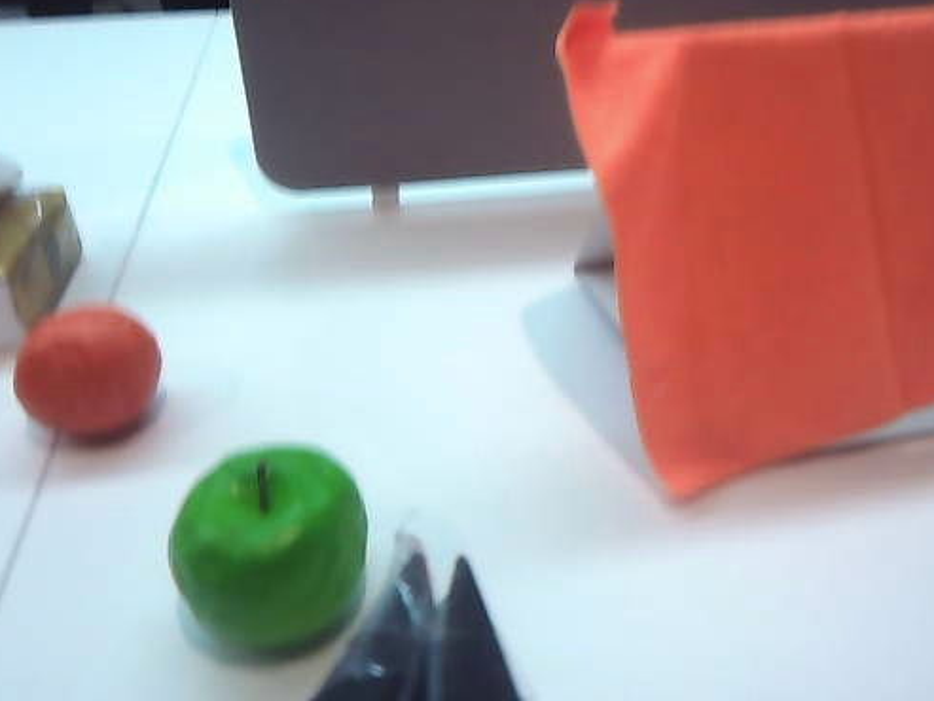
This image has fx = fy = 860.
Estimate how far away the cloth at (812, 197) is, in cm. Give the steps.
Actual size ≈ 22.8 cm
Edge pixels: (812, 18), (814, 452)
Apparent size = sqrt((814 - 812)^2 + (452 - 18)^2) = 434 px
Depth = focal length * actual size / apparent size = 860 * 22.8 / 434 = 45.2 cm
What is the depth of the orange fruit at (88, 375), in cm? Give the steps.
Actual size ≈ 7.4 cm
Edge pixels: (88, 305), (88, 442)
Apparent size = 442 - 305 = 137 px
Depth = focal length * actual size / apparent size = 860 * 7.4 / 137 = 46.5 cm
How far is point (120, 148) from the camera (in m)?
0.85
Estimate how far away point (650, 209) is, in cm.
41.6
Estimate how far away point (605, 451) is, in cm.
47.9
